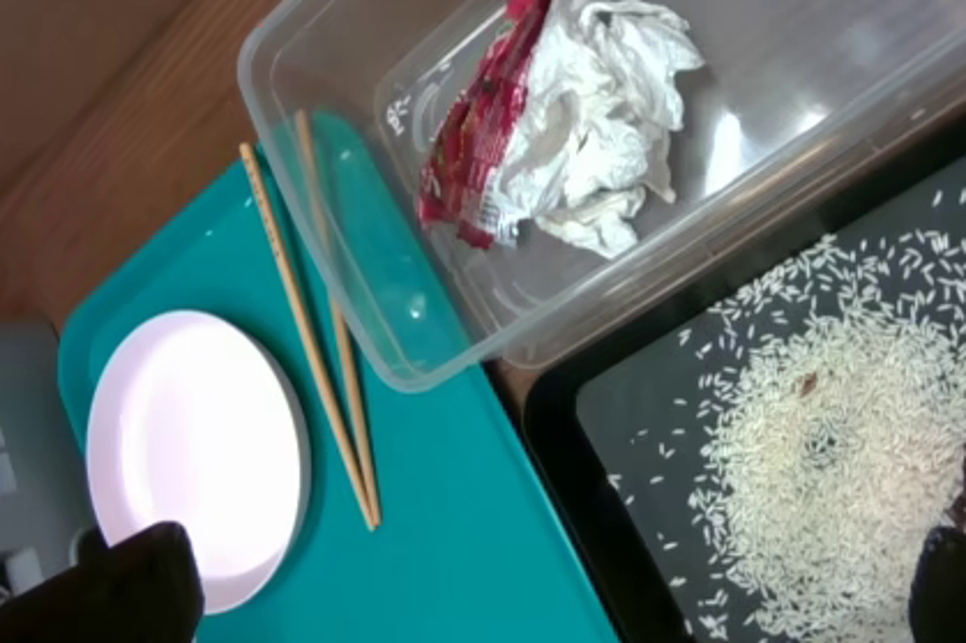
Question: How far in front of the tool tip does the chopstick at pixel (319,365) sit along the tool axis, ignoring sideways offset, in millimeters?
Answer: 303 millimeters

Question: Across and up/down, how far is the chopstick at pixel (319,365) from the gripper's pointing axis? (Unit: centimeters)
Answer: left by 13.6 centimeters, then down by 14.7 centimeters

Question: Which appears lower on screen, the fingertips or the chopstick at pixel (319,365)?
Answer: the fingertips

